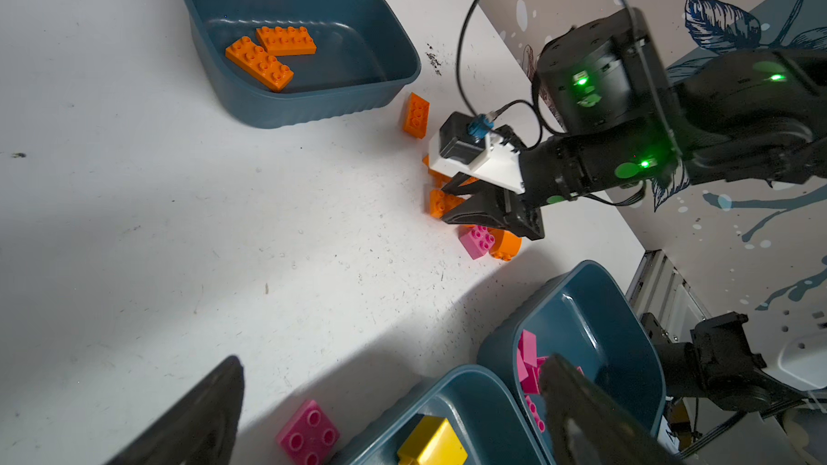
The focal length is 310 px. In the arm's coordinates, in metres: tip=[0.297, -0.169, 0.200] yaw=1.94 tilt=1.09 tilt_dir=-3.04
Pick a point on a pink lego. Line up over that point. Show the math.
Pink lego: at (307, 438)
Where the gripper would land: (274, 388)
Gap right in the image ≈ 0.024 m
Gap up in the image ≈ -0.027 m
Image right, in the arm's axes = (cos(yaw), sin(yaw)) = (cos(1.94), sin(1.94)) = (-0.361, 0.933)
Image up, in the arm's axes = (-sin(yaw), cos(yaw)) = (-0.933, -0.361)
Move = gap right × image right + gap up × image up = 0.024 × (-0.361, 0.933) + (-0.027) × (-0.933, -0.361) = (0.017, 0.032) m
New position = tip + move = (0.297, -0.169) + (0.017, 0.032) = (0.314, -0.137) m
Distance to move = √(0.017² + 0.032²) = 0.036 m
Already lined up (within 0.02 m)? 0.036 ≥ 0.02, so no
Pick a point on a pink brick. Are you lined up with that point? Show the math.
Pink brick: at (529, 360)
Where the gripper would land: (274, 388)
Gap right in the image ≈ 0.248 m
Gap up in the image ≈ 0.025 m
Image right, in the arm's axes = (cos(yaw), sin(yaw)) = (cos(1.94), sin(1.94)) = (-0.361, 0.933)
Image up, in the arm's axes = (-sin(yaw), cos(yaw)) = (-0.933, -0.361)
Move = gap right × image right + gap up × image up = 0.248 × (-0.361, 0.933) + 0.025 × (-0.933, -0.361) = (-0.113, 0.222) m
New position = tip + move = (0.297, -0.169) + (-0.113, 0.222) = (0.184, 0.053) m
Distance to move = √((-0.113)² + 0.222²) = 0.249 m
Lined up (within 0.02 m)? 0.249 ≥ 0.02, so no
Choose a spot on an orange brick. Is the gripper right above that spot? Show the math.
Orange brick: at (248, 55)
Where the gripper would land: (274, 388)
Gap right in the image ≈ -0.085 m
Gap up in the image ≈ 0.284 m
Image right, in the arm's axes = (cos(yaw), sin(yaw)) = (cos(1.94), sin(1.94)) = (-0.361, 0.933)
Image up, in the arm's axes = (-sin(yaw), cos(yaw)) = (-0.933, -0.361)
Move = gap right × image right + gap up × image up = -0.085 × (-0.361, 0.933) + 0.284 × (-0.933, -0.361) = (-0.234, -0.182) m
New position = tip + move = (0.297, -0.169) + (-0.234, -0.182) = (0.063, -0.351) m
Distance to move = √((-0.234)² + (-0.182)²) = 0.296 m
Lined up (within 0.02 m)? 0.296 ≥ 0.02, so no
